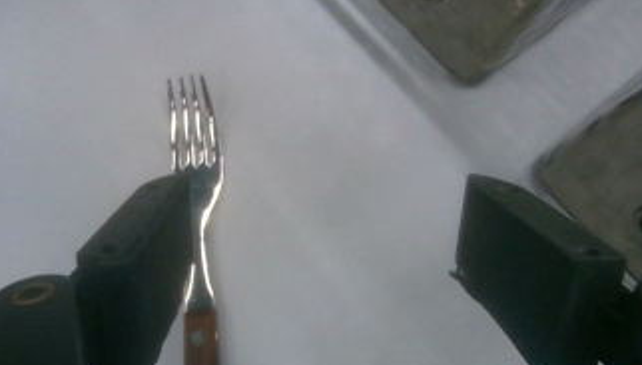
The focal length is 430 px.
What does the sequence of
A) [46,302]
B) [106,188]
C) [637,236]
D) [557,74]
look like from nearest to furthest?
1. [46,302]
2. [637,236]
3. [106,188]
4. [557,74]

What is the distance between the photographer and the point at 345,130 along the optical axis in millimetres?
212

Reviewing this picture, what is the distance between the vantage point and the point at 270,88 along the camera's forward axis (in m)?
0.217

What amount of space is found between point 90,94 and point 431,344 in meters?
0.201

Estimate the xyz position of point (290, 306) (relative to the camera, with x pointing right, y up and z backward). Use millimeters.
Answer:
(-14, -54, -190)

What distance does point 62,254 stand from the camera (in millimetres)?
192

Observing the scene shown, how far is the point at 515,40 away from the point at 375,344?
14.0cm

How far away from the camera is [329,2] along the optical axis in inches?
9.08

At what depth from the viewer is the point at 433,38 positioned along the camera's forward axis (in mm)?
211

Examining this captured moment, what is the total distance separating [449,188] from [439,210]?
0.012 metres

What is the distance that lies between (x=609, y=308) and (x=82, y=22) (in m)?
0.255

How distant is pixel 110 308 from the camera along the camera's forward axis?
0.065 metres

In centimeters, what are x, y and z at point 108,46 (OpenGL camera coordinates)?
(-11.3, 7.2, -22.0)

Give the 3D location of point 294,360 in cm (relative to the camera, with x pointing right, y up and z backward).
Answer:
(-1.2, -7.5, -18.4)

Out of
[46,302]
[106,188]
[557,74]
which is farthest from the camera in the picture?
[557,74]

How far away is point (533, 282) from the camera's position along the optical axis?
0.261 feet

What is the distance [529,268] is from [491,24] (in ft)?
0.413

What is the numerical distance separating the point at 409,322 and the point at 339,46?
137 mm

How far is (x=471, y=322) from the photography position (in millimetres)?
191

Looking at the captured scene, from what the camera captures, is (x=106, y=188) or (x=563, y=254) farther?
(x=106, y=188)

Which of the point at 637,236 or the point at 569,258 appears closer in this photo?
the point at 569,258

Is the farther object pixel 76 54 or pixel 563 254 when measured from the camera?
pixel 76 54

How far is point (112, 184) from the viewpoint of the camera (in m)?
0.201
